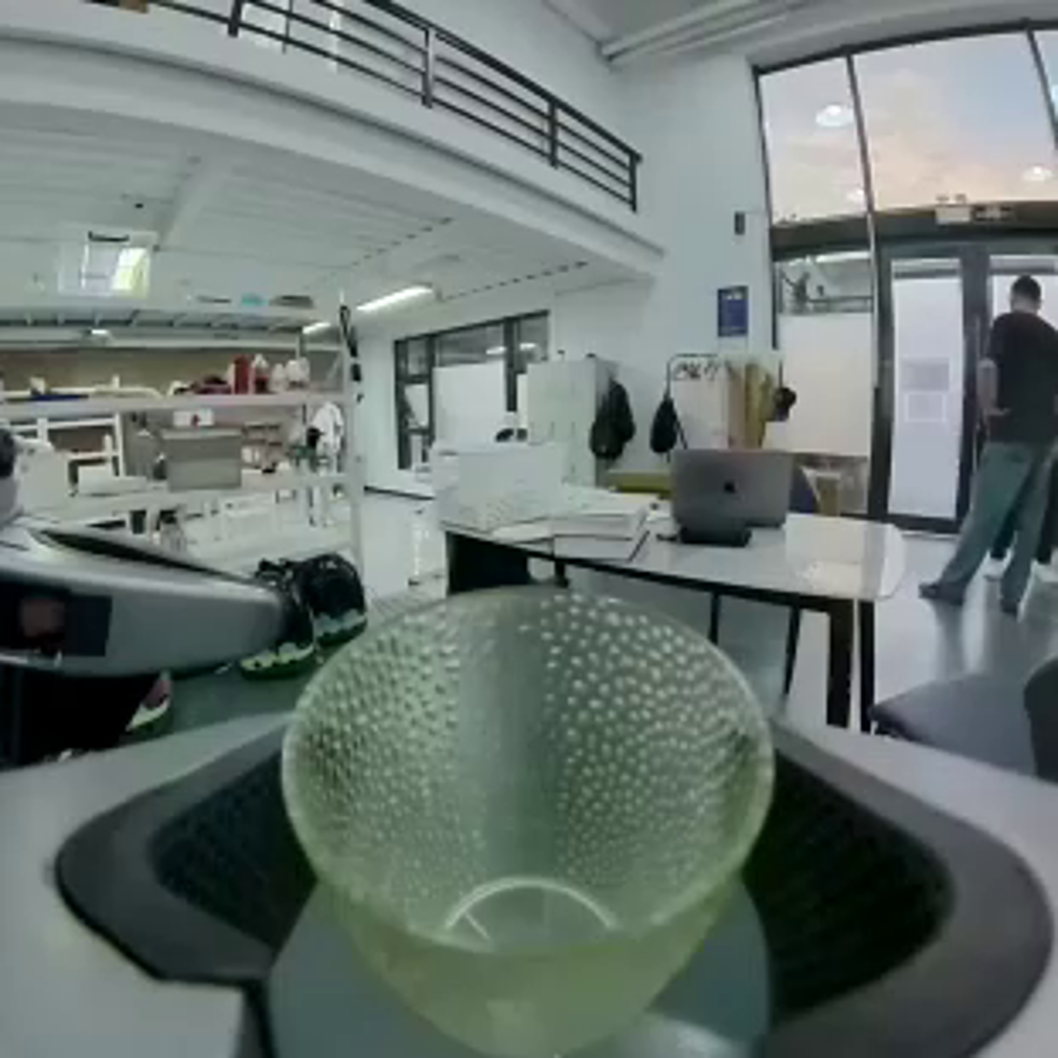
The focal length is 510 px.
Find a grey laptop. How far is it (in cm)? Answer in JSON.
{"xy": [726, 494], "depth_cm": 125.6}
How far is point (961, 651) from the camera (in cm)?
186.3
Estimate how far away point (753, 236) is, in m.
4.270
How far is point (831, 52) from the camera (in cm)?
362.9
